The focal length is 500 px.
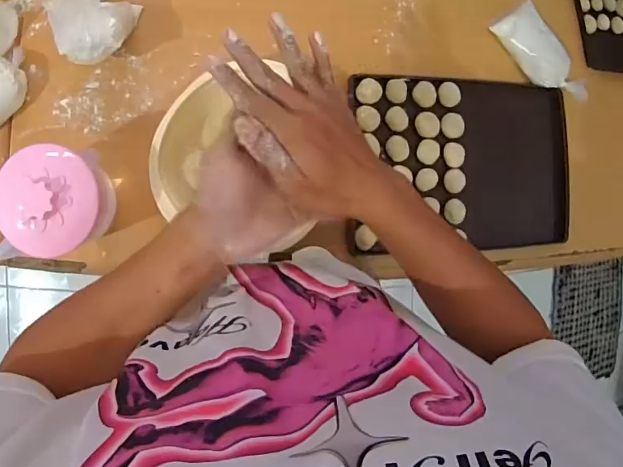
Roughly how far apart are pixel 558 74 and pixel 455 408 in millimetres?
611

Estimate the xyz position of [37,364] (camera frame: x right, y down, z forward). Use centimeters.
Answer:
(-20.6, 11.2, 33.9)

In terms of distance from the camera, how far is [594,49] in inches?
28.40

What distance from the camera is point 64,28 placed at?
1.634 feet

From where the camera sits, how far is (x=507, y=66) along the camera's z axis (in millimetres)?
678

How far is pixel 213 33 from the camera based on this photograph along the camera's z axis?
61.7 cm

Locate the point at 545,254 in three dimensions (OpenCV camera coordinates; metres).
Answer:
(0.372, 0.047, 0.724)

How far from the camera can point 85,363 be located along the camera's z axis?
1.123ft

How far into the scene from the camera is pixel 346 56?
2.116 feet

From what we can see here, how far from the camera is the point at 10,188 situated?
43.1 cm

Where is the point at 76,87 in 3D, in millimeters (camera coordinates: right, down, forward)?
(-312, -192, 589)

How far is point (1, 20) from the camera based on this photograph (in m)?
0.533

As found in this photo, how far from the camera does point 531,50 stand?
663mm
